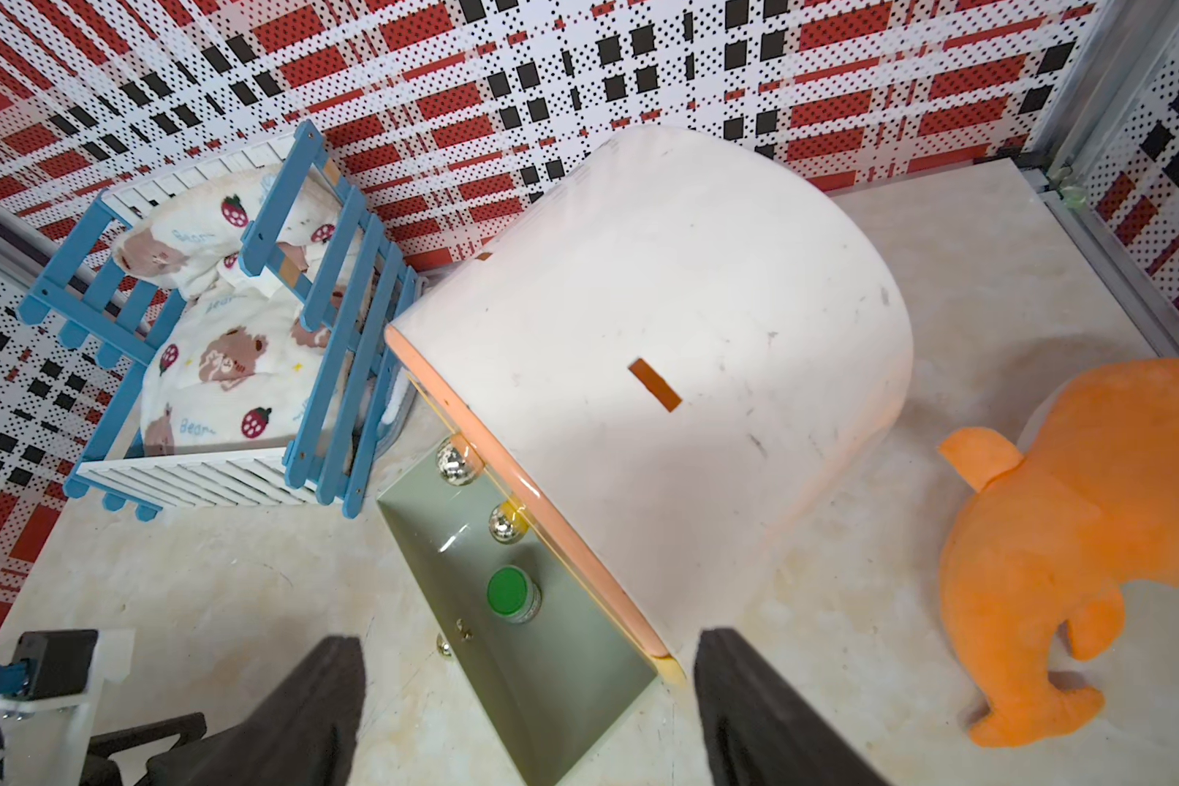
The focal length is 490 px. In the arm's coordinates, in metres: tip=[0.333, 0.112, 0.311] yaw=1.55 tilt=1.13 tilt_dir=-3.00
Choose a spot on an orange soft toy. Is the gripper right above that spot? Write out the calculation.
Orange soft toy: at (1068, 528)
Spot straight below the gripper: (666, 752)
Error right in the picture ≈ 0.230 m
Error up in the picture ≈ 0.089 m
Picture right, in the arm's axes = (cos(yaw), sin(yaw)) = (cos(1.55), sin(1.55)) = (0.021, 1.000)
Picture up, in the arm's axes = (-sin(yaw), cos(yaw)) = (-1.000, 0.021)
Move = error right × picture right + error up × picture up = 0.230 × (0.021, 1.000) + 0.089 × (-1.000, 0.021) = (-0.084, 0.232) m
Target = tip + move = (0.333, 0.112) + (-0.084, 0.232) = (0.249, 0.344) m
Length of the move = √((-0.084)² + 0.232²) = 0.247 m
Lined up (within 0.02 m)? 0.247 ≥ 0.02, so no
